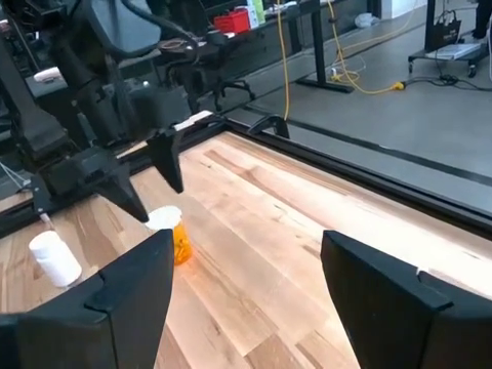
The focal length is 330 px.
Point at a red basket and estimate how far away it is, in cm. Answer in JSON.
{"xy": [232, 22], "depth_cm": 238.0}
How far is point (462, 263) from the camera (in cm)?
33.0
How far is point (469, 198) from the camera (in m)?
1.655
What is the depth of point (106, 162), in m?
0.314
